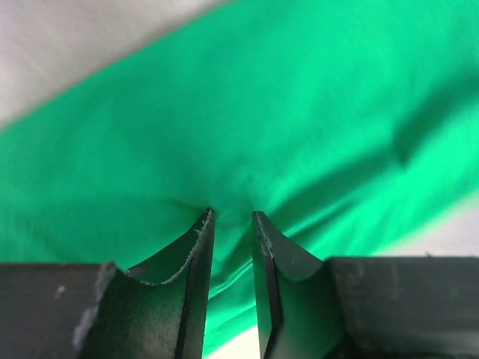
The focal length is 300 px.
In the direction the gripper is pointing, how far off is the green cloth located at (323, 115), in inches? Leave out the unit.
1.4

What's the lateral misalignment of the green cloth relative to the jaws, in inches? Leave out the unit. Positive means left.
-1.8

